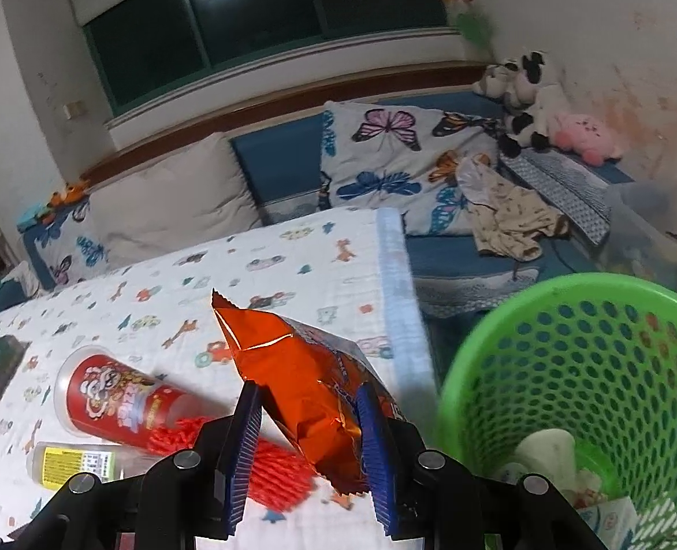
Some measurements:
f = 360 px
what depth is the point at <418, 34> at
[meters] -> 1.556 m
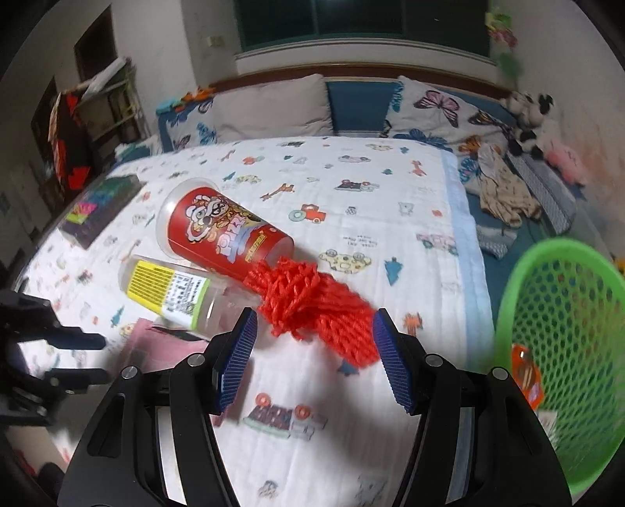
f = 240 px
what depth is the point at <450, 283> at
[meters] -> 0.196 m
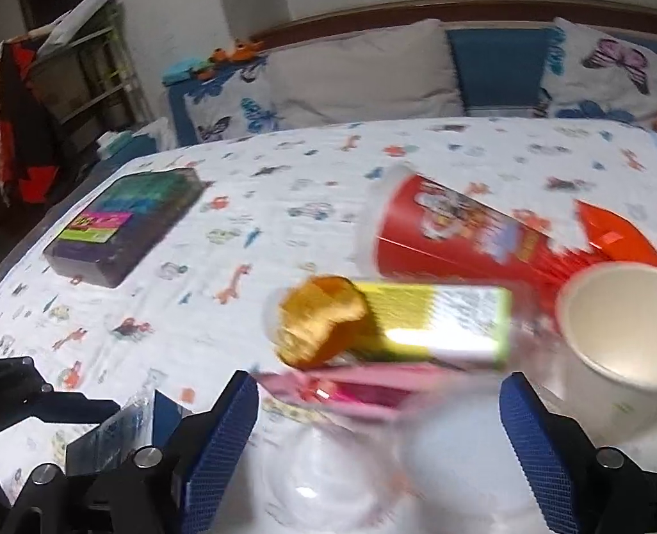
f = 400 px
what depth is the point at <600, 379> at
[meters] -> 0.120 m
